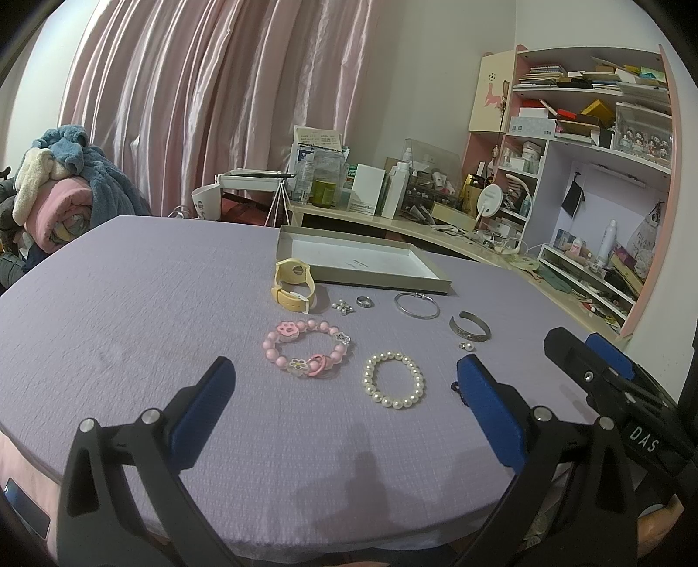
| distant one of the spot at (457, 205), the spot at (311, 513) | The spot at (457, 205). |
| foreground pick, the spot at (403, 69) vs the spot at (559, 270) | The spot at (559, 270). |
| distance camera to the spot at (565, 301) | 26 inches. |
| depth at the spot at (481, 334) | 14 inches. |
